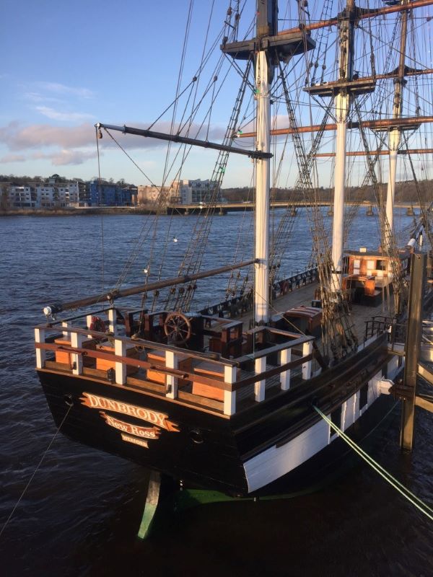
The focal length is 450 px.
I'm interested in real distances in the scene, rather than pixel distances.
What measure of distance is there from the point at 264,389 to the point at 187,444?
5.27 ft

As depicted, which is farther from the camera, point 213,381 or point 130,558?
point 130,558

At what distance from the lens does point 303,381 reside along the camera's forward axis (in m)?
8.30

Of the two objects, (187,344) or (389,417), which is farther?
(389,417)

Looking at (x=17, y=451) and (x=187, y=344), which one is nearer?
(x=187, y=344)

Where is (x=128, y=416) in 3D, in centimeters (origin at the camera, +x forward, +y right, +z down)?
(792, -155, 227)

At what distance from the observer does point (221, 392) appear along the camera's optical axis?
6.88 m

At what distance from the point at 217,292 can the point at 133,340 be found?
24.4m

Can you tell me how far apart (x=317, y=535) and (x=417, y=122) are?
2039 cm

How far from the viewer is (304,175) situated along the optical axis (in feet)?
42.1

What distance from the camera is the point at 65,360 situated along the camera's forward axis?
8.22m

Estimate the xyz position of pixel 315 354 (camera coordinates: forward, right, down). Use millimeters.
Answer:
(8547, 1896, 1262)

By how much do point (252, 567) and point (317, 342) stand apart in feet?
18.0

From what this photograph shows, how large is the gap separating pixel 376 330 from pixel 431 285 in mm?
9554

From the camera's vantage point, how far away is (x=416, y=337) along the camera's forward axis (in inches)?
427

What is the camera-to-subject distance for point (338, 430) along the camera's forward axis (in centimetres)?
905

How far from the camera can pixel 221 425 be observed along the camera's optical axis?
684cm

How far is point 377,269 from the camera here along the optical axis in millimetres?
19750

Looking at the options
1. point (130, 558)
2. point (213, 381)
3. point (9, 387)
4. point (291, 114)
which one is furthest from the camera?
point (9, 387)

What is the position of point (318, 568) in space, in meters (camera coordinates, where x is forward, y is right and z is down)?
(8.25, 1.88, 5.17)

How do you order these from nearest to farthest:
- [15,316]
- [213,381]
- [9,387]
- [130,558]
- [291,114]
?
[213,381] < [130,558] < [291,114] < [9,387] < [15,316]

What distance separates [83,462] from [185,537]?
417 cm

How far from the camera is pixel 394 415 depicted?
14.4 meters
